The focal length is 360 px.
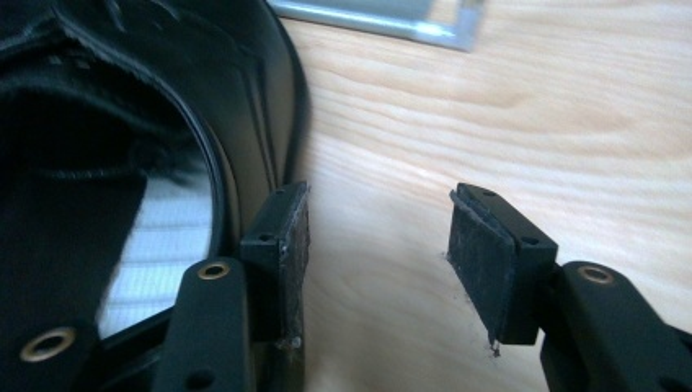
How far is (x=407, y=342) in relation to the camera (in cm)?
14.4

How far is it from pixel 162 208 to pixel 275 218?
0.129 m

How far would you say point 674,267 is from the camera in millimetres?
147

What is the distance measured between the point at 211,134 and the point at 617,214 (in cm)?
17.4

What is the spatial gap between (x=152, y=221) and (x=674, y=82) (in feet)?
0.940

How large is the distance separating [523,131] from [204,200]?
0.556 feet

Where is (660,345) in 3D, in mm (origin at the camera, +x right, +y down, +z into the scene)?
(46, 22, 52)

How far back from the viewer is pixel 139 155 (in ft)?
0.635

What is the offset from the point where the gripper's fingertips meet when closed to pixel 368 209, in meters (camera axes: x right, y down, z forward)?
(0.002, 0.000, 0.059)

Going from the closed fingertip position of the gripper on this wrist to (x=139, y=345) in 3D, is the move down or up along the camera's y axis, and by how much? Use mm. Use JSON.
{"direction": "down", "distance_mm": 20}

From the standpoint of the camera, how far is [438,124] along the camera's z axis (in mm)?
191

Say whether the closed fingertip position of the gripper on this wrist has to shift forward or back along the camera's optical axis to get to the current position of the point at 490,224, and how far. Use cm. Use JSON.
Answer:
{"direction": "back", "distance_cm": 2.9}

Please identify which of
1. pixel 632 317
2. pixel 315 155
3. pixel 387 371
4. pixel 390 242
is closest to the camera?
pixel 632 317

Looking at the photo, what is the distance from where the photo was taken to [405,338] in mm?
144

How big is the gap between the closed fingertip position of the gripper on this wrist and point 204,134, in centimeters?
5.5

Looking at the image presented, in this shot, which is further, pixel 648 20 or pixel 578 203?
pixel 648 20

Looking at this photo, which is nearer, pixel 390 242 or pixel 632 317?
pixel 632 317

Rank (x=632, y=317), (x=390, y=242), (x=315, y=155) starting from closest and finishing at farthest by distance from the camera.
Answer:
(x=632, y=317) < (x=390, y=242) < (x=315, y=155)

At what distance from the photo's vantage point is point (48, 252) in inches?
6.92

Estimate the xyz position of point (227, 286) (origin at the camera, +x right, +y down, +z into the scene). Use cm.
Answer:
(-2.1, 1.7, 6.4)

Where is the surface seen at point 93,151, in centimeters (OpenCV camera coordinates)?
(-13.5, -2.4, 18.8)

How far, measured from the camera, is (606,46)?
0.678 feet

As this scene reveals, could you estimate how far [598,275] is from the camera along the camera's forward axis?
68 millimetres

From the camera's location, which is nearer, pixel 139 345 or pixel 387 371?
pixel 139 345

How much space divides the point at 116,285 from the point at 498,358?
0.172 metres

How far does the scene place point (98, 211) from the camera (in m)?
0.186

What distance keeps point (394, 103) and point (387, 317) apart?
0.379 feet
